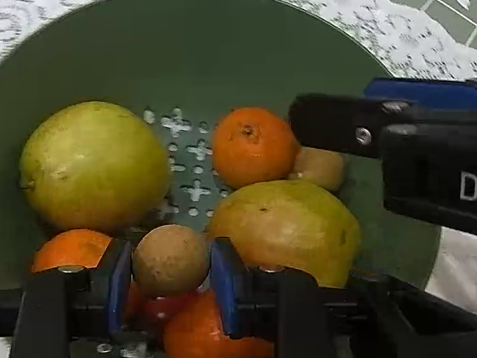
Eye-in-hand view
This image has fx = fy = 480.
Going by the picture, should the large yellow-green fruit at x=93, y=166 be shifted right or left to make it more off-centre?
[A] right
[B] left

[B] left

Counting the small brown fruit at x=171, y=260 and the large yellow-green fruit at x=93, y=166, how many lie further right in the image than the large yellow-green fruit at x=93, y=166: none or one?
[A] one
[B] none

[A] one

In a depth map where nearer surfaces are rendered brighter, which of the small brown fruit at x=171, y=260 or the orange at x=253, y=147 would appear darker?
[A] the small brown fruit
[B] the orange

[B] the orange

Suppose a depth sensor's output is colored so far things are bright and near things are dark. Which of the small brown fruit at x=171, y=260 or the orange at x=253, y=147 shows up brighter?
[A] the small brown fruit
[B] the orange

[B] the orange

